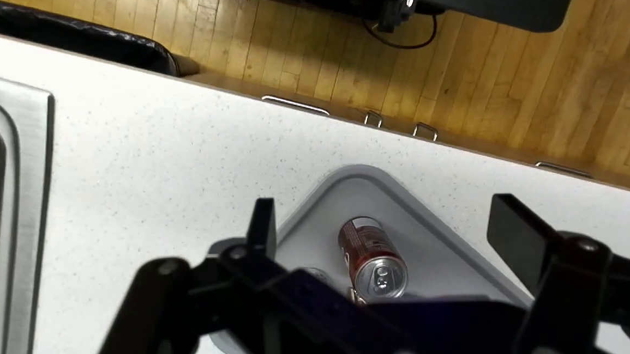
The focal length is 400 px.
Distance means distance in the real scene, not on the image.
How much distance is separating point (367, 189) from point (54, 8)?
1.188m

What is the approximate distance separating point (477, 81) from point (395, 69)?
282 mm

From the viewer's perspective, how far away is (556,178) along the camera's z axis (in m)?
0.502

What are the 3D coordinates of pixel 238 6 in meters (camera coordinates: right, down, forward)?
(-0.233, -0.521, 1.198)

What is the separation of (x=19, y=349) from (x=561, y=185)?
2.319ft

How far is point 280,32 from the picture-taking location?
4.035ft

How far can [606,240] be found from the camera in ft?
1.752

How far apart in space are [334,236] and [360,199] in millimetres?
57

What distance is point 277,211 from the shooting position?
0.480 m

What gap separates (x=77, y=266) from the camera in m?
0.474

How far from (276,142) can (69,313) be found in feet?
1.098

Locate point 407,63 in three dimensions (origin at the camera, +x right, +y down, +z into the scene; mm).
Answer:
(300, -370, 1296)

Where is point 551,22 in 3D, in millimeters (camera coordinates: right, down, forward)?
(293, -193, 495)

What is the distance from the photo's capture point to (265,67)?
4.117 feet

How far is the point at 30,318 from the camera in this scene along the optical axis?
1.590 feet

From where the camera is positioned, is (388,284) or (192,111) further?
(192,111)

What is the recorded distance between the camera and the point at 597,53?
134.5 centimetres

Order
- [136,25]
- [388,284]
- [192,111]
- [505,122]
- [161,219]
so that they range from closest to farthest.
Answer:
[388,284] < [192,111] < [161,219] < [136,25] < [505,122]

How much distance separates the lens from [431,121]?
135.6 cm

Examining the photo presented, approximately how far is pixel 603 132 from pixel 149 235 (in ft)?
5.117

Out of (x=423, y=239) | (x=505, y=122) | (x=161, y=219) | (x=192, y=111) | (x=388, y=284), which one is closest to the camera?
(x=388, y=284)

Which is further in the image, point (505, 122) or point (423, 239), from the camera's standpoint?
point (505, 122)

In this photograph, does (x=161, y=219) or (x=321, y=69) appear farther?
(x=321, y=69)
